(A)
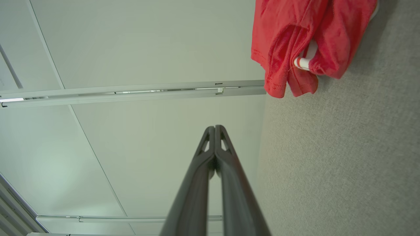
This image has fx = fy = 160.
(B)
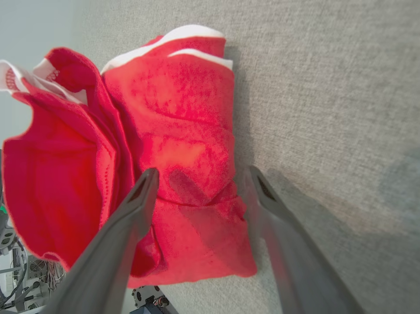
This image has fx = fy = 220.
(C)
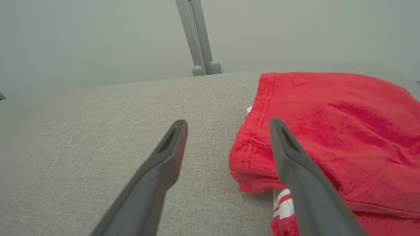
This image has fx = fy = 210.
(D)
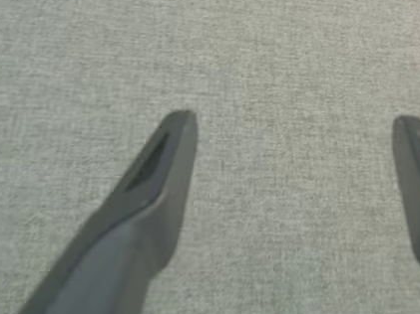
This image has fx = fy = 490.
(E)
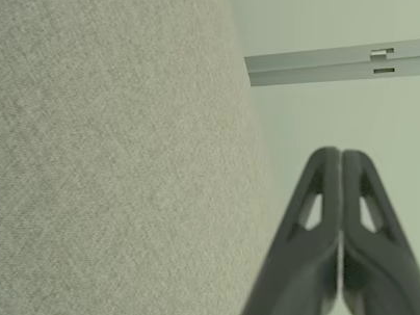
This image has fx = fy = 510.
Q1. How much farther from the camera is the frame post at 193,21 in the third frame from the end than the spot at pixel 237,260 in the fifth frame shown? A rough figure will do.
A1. 24 cm

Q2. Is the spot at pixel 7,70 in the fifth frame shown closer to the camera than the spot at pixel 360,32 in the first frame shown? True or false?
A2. false

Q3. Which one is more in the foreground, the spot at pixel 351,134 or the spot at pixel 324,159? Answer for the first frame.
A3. the spot at pixel 351,134

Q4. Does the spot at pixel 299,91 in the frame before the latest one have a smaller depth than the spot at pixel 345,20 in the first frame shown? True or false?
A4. false

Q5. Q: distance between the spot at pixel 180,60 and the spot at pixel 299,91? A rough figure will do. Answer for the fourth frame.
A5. 5 cm

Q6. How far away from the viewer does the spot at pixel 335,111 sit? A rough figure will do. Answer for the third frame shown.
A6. 17 cm

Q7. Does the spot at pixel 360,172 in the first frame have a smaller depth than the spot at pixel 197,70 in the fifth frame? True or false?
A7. true

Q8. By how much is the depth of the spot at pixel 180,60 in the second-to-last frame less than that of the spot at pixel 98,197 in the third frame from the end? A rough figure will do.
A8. 4 cm

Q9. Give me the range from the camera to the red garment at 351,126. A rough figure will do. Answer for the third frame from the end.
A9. 17 cm

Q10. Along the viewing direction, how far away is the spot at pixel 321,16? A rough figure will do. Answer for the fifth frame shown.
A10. 71 cm

